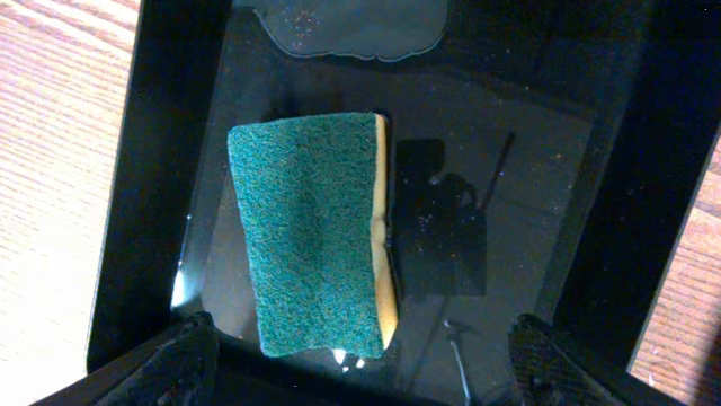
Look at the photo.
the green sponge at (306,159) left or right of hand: left
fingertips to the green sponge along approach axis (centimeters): 5.6
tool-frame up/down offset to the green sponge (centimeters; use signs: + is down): -2.8
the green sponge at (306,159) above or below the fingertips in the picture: above
